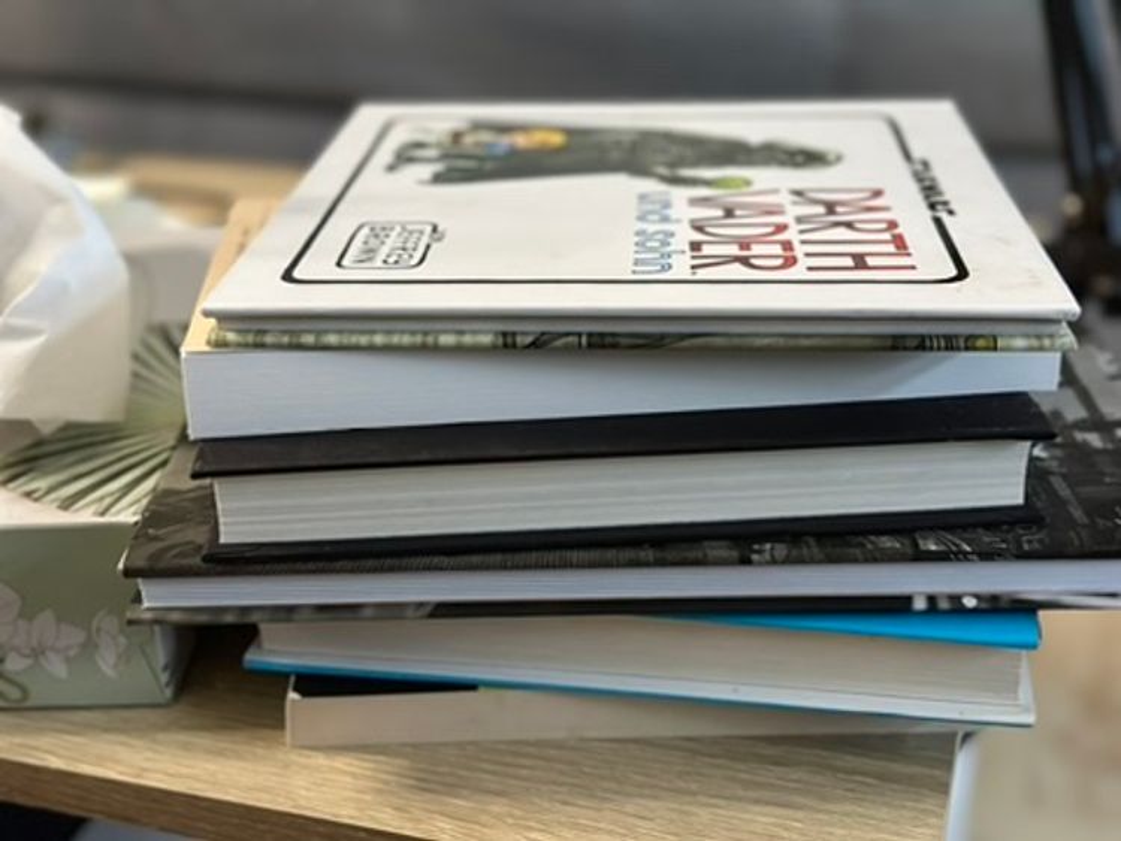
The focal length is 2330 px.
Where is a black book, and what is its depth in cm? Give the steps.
Location: (627, 477)
Edge pixels: (214, 495), (1045, 435)
Span in pixels = sqrt((1045 - 214)**2 + (495 - 435)**2) = 833 px
Actual span ~ 15.7 cm
Depth = focal length * actual span / span in pixels = 2330 * 15.7 / 833 = 43.9 cm
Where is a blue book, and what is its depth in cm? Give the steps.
Location: (694, 660)
Edge pixels: (251, 649), (1023, 666)
Span in pixels = sqrt((1023 - 251)**2 + (666 - 649)**2) = 772 px
Actual span ~ 15.3 cm
Depth = focal length * actual span / span in pixels = 2330 * 15.3 / 772 = 46.2 cm
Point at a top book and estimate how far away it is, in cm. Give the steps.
Location: (646, 227)
Edge pixels: (251, 245), (1023, 221)
Span in pixels = sqrt((1023 - 251)**2 + (245 - 221)**2) = 772 px
Actual span ~ 15.7 cm
Depth = focal length * actual span / span in pixels = 2330 * 15.7 / 772 = 47.4 cm
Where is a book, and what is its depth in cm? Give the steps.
Location: (615, 363)
Edge pixels: (184, 363), (1069, 339)
Span in pixels = sqrt((1069 - 184)**2 + (363 - 339)**2) = 885 px
Actual span ~ 16.6 cm
Depth = focal length * actual span / span in pixels = 2330 * 16.6 / 885 = 43.7 cm
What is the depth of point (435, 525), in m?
0.45
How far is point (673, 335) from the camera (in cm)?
42.5
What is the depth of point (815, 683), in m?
0.46
